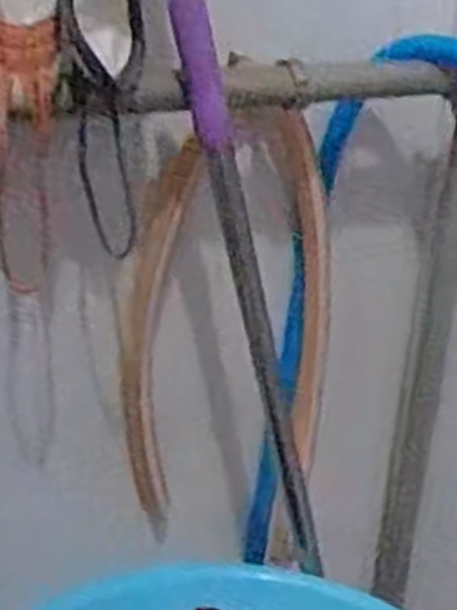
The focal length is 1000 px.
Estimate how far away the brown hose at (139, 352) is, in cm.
78.8
